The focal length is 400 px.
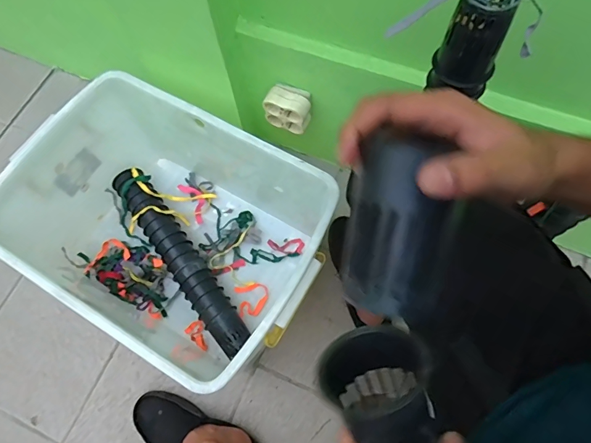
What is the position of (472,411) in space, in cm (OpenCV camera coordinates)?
(17.1, 18.3, 38.4)

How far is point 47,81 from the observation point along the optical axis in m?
1.07

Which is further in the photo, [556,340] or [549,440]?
[556,340]

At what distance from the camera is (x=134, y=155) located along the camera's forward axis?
931 mm

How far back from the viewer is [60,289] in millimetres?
596

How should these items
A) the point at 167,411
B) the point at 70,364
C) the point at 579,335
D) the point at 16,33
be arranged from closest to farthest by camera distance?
the point at 579,335
the point at 167,411
the point at 70,364
the point at 16,33

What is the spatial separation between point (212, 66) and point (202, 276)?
39.7cm

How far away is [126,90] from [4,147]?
515mm

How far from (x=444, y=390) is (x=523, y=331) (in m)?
0.10

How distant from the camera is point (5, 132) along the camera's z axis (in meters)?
1.03

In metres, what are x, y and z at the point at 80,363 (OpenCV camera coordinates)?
(-0.437, 0.288, 0.810)

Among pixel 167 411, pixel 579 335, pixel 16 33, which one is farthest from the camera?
pixel 16 33

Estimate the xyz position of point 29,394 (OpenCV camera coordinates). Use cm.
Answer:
(-52.7, 34.4, 79.2)

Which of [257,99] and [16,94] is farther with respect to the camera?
[16,94]

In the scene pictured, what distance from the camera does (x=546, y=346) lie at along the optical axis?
363 millimetres

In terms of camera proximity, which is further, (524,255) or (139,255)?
(139,255)

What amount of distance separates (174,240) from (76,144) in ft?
0.84

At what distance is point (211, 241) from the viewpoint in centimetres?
87.8

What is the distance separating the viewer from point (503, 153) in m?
0.22

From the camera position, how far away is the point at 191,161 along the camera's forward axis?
34.35 inches

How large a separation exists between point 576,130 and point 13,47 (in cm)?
133.4

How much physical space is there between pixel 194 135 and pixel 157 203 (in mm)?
188

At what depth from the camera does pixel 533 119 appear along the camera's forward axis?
62.7 centimetres
